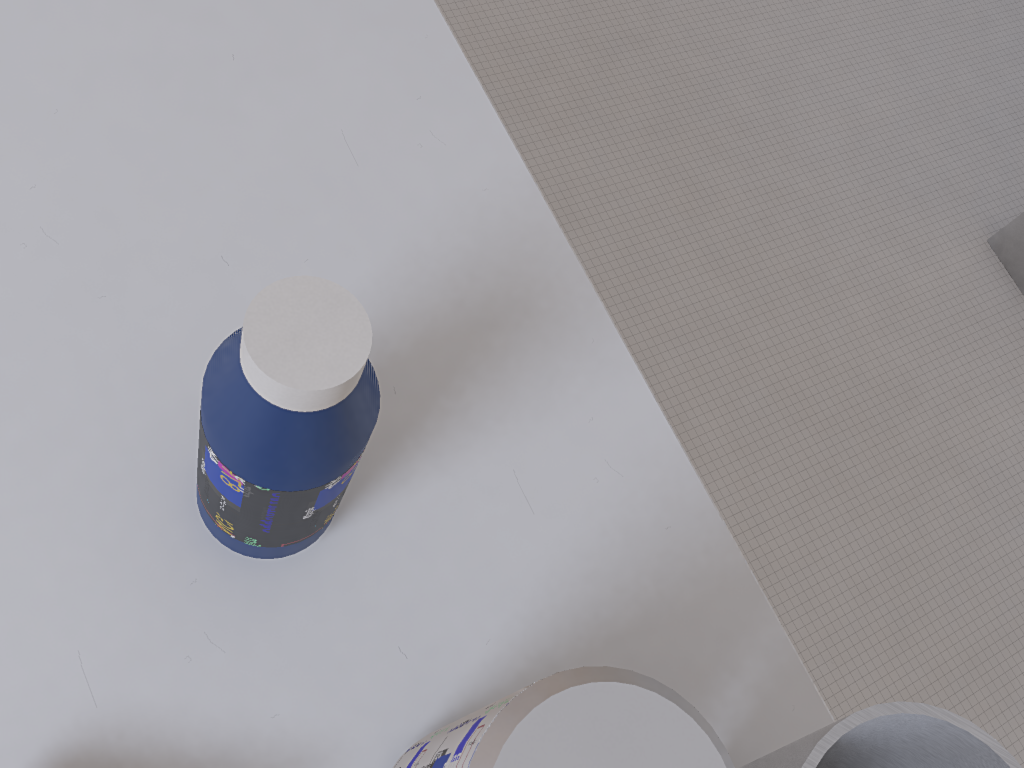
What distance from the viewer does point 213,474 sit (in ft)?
0.95

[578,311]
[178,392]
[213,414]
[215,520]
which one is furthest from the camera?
[578,311]

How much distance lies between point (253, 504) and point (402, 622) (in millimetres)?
80

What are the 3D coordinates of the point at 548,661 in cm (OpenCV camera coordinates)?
(1.2, 9.4, 35.4)

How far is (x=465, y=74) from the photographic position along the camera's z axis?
447mm

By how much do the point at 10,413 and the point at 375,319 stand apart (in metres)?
0.13

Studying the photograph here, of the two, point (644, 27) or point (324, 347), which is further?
point (644, 27)

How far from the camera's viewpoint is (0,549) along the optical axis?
32.0 cm

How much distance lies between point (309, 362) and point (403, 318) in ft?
0.50

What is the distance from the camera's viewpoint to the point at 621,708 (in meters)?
0.23

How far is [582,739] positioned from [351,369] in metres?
0.10

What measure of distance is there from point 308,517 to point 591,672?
11.0 centimetres

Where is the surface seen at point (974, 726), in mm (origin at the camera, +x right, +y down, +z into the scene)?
(124, 92, 278)

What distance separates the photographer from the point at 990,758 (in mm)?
279

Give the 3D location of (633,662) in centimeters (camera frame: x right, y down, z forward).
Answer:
(4.2, 9.7, 36.3)

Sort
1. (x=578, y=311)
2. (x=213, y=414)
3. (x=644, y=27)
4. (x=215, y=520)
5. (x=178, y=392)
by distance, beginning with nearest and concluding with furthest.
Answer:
(x=213, y=414) → (x=215, y=520) → (x=178, y=392) → (x=578, y=311) → (x=644, y=27)

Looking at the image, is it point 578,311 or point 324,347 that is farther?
point 578,311

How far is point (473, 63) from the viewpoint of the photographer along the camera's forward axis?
149.0 cm

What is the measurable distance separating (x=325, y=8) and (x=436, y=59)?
0.05 metres

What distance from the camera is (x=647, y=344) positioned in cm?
138.1

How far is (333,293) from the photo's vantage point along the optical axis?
250 millimetres

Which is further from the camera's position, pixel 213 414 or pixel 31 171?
pixel 31 171

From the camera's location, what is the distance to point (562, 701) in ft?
0.74
